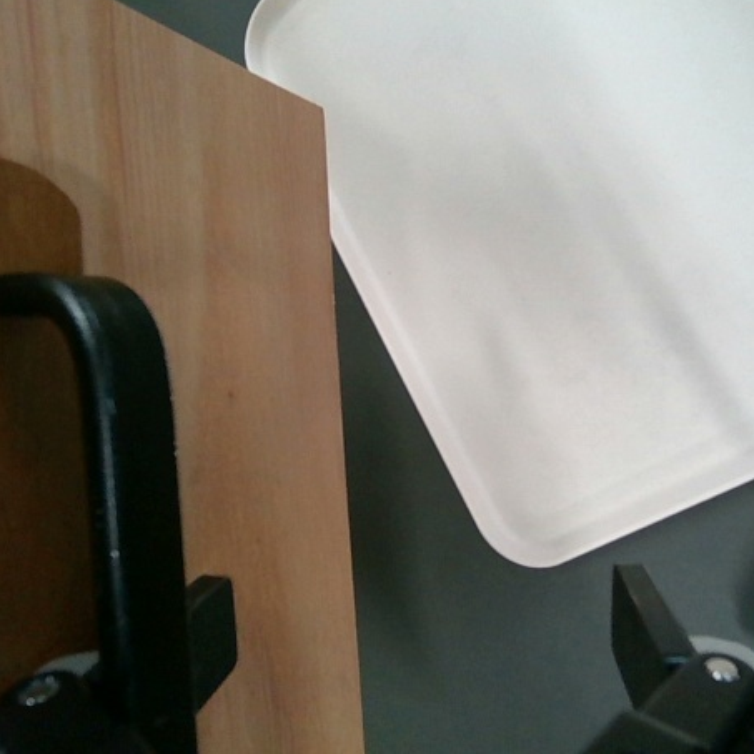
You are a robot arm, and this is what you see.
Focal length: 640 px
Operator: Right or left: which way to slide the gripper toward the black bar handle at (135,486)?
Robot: Left.
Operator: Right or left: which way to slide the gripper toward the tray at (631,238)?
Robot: Right.
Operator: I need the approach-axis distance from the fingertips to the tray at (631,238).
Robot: Roughly 0.177 m.
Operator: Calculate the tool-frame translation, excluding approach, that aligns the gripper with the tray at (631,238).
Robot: 0.095 m right, 0.089 m up.
